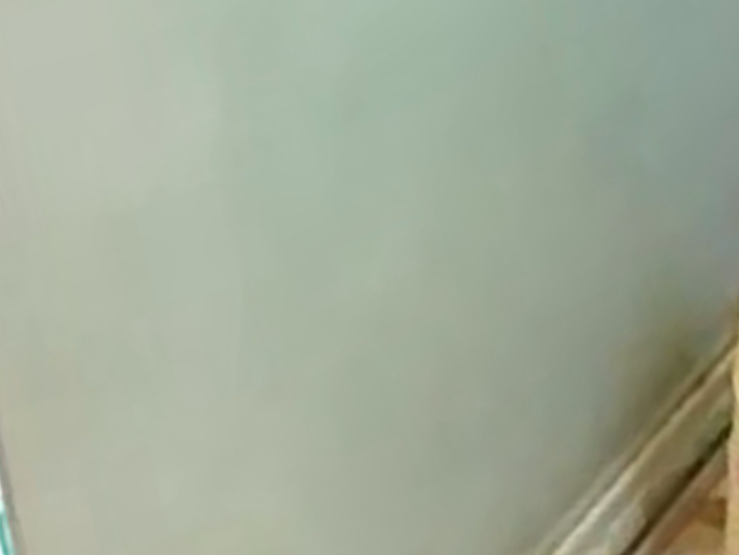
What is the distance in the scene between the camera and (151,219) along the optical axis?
30.50 inches

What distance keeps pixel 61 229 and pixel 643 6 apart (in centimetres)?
52.1

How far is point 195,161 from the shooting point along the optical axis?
78.5 cm

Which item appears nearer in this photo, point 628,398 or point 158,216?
point 158,216

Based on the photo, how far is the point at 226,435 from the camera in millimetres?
894

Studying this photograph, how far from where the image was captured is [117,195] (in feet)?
2.443

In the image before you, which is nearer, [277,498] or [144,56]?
[144,56]

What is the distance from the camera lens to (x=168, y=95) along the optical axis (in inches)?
29.20

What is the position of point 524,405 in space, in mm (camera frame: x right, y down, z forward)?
(92, 76, 1121)

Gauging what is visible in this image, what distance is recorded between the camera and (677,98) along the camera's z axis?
1.208 metres

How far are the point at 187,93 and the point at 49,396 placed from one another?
0.439 ft

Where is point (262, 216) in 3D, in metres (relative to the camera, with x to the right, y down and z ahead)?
(-0.048, -0.027, 0.856)

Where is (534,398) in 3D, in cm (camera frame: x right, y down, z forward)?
(9.8, 7.2, 113.0)

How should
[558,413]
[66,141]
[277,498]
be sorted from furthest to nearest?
[558,413], [277,498], [66,141]

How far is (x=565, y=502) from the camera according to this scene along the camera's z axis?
1167 millimetres

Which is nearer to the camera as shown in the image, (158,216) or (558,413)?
(158,216)

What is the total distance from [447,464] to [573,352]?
152 mm

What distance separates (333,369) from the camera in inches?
37.65

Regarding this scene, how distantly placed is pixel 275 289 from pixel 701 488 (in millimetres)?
545

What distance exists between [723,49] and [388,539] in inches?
16.30

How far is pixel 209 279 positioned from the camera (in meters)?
0.836

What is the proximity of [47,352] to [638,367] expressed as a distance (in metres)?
0.576

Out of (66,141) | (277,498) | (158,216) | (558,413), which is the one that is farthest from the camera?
(558,413)
